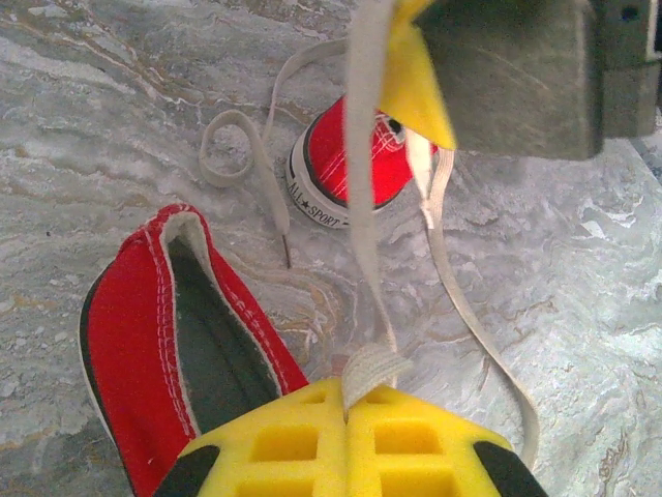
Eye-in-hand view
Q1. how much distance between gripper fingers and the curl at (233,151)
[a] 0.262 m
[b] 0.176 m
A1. b

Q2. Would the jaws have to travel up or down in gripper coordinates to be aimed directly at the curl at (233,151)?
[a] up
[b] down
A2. a

